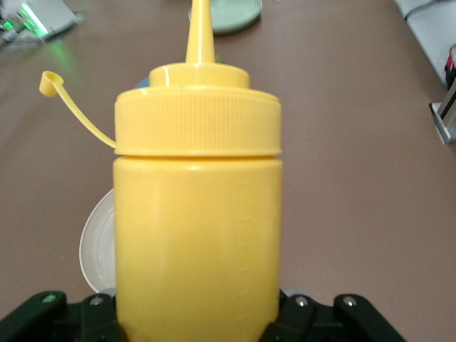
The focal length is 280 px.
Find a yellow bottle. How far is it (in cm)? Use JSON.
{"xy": [198, 172], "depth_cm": 7.7}
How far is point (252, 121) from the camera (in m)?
0.083
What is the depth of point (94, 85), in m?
0.655
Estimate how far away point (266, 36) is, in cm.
66.7
